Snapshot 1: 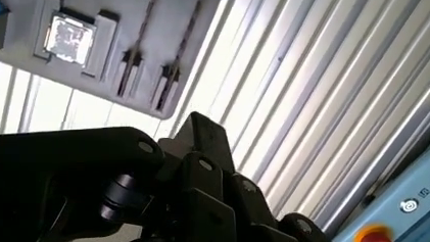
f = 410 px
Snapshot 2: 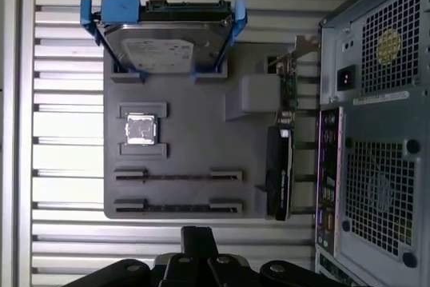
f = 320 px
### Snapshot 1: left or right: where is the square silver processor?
left

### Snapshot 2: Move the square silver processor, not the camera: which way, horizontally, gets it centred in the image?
right

